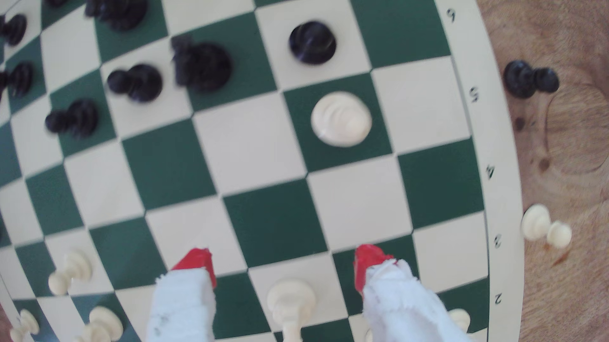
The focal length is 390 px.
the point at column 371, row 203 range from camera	16.6 cm.
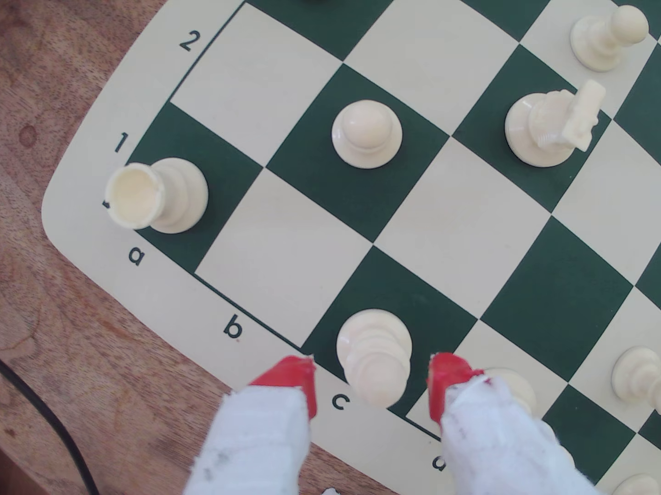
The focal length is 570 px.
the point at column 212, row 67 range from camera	15.3 cm.
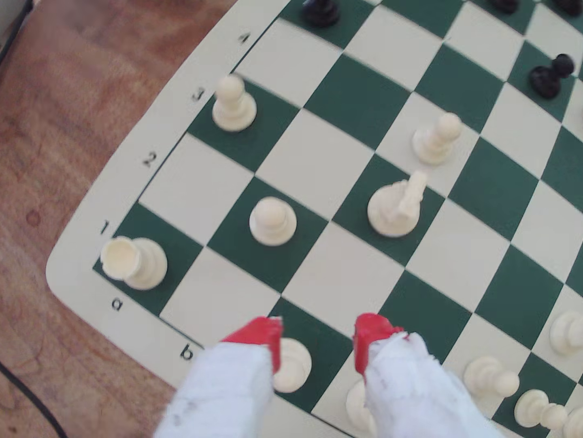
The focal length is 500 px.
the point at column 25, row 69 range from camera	21.3 cm.
